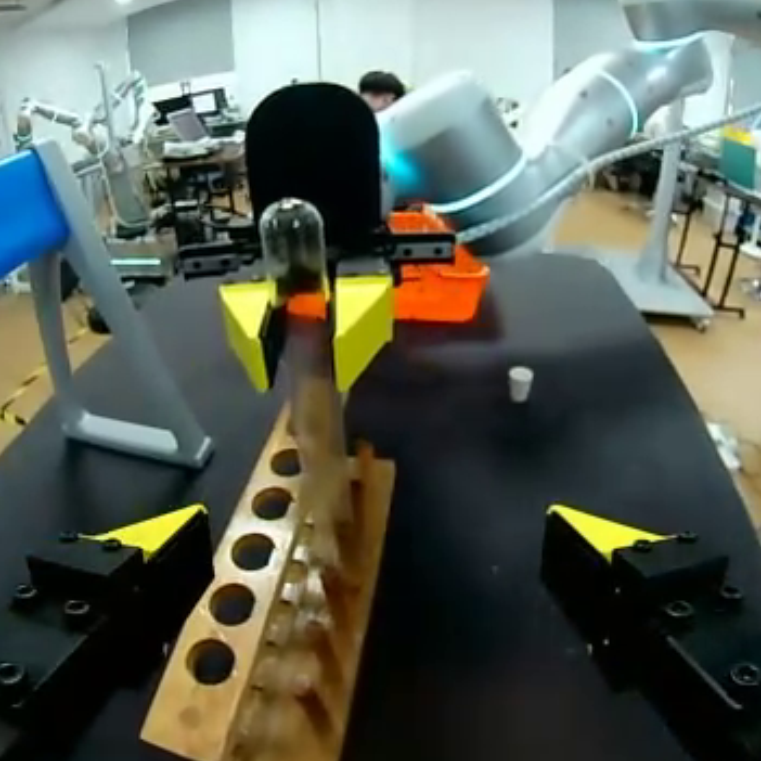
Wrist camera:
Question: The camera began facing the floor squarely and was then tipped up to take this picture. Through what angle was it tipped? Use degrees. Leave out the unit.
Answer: 53

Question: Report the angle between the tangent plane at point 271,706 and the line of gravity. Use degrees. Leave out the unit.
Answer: 89

